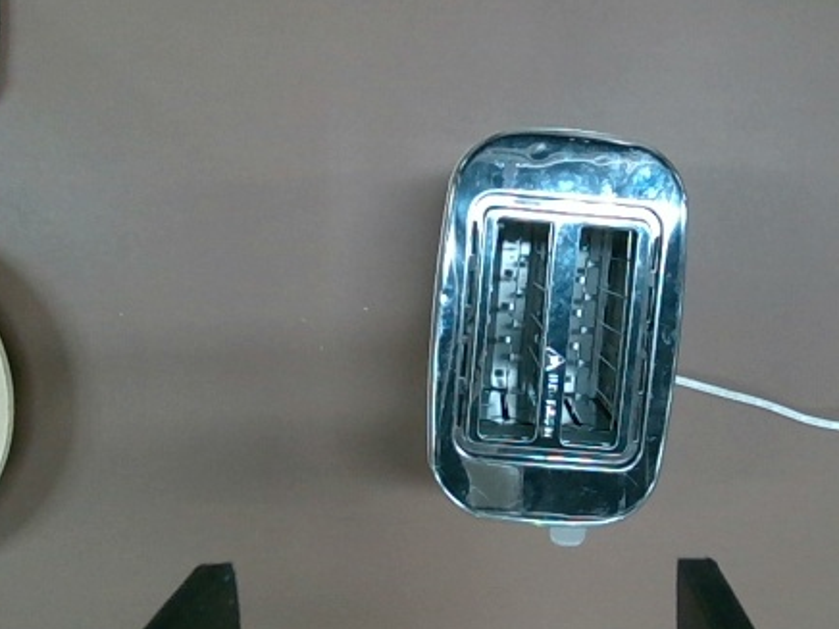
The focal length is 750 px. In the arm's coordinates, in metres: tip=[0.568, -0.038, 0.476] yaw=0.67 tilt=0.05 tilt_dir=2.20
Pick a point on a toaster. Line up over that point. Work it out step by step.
Toaster: at (560, 329)
Spot straight below the gripper: (483, 369)
Error right in the image ~ 0.049 m
Error up in the image ~ 0.023 m
Image right, in the arm's axes = (cos(yaw), sin(yaw)) = (cos(0.67), sin(0.67)) = (0.784, 0.621)
Image up, in the arm's axes = (-sin(yaw), cos(yaw)) = (-0.621, 0.784)
Move = error right * image right + error up * image up = 0.049 * (0.784, 0.621) + 0.023 * (-0.621, 0.784) = (0.024, 0.048) m
Target = tip + move = (0.568, -0.038) + (0.024, 0.048) = (0.592, 0.010) m
Distance to move = sqrt(0.024**2 + 0.048**2) = 0.054 m
Lined up to begin with (within 0.02 m)? 0.054 >= 0.02, so no
